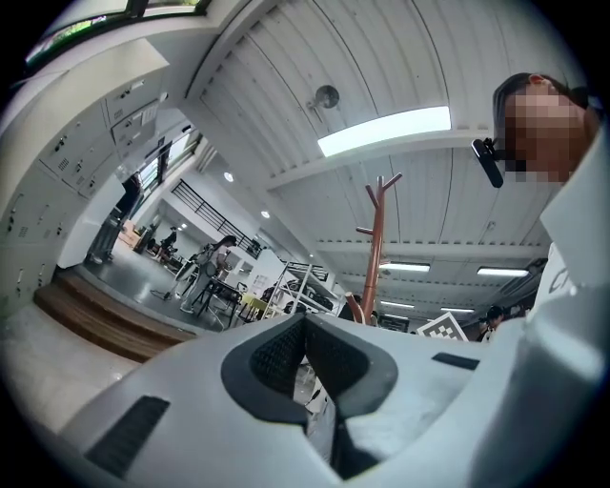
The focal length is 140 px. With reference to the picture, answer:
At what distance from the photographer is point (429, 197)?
60.91 inches

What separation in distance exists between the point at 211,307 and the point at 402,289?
5573 mm

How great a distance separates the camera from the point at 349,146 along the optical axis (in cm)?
117.6

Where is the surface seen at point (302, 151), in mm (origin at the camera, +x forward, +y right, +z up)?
(1776, -19, 1275)

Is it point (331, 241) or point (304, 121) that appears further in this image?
point (331, 241)

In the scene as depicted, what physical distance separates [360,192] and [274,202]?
5.094 ft

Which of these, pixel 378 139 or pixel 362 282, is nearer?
pixel 378 139

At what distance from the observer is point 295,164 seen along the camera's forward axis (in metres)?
2.006

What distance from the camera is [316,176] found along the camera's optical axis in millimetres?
2062

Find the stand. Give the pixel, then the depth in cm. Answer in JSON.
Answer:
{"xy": [374, 248], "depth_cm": 41.6}

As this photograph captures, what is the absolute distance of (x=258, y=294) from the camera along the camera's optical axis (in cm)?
625.4

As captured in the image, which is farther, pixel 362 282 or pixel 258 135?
pixel 362 282

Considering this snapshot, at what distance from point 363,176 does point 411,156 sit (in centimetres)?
65.1

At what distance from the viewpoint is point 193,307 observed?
2226 millimetres

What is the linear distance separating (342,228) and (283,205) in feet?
4.228

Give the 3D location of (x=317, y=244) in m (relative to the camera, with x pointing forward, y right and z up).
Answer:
(3.706, 0.358, -0.016)

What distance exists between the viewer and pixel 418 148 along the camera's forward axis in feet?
3.328

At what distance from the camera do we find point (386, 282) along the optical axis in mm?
4017
